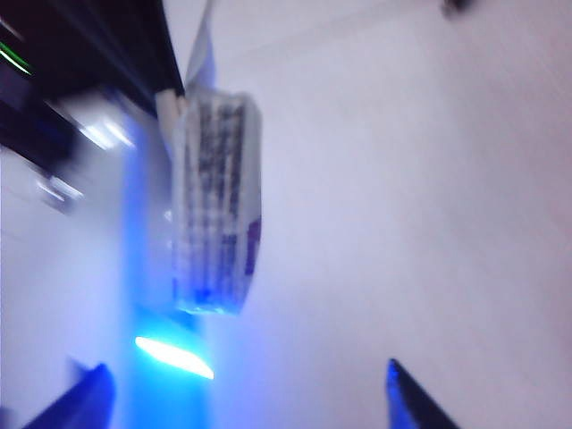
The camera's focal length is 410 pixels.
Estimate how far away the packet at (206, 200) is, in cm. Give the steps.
Real size ≈ 2.9 cm
Opposite edges: (173, 200), (261, 200)
Apparent size = 261 − 173 = 88 px
Depth = focal length × real size ÷ apparent size = 410 × 2.9 ÷ 88 = 13.5 cm
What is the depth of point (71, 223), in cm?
43.0
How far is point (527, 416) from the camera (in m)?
0.263
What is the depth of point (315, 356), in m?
0.315
